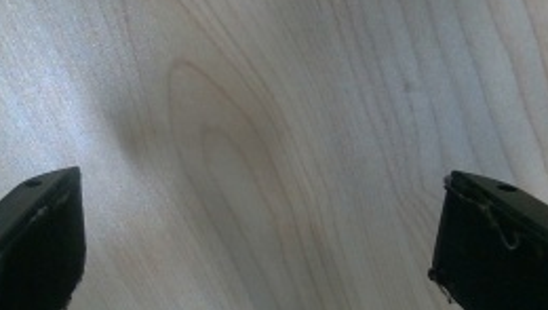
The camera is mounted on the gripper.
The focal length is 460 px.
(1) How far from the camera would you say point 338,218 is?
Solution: 15.3cm
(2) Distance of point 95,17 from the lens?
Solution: 12.5cm
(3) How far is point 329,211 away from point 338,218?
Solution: 0.4cm
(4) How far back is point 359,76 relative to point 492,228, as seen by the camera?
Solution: 5.5cm
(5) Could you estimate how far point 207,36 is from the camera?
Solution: 13.2cm
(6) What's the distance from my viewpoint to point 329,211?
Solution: 15.2cm
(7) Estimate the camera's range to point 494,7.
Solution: 14.6cm
